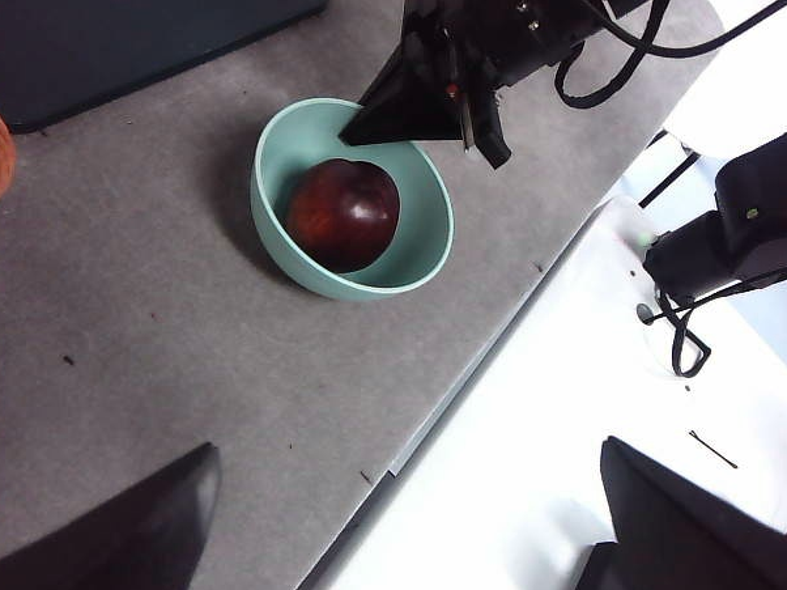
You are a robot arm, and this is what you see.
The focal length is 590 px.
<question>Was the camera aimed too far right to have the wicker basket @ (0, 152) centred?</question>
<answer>yes</answer>
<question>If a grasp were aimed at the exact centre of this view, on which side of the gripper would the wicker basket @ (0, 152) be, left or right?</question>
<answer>left</answer>
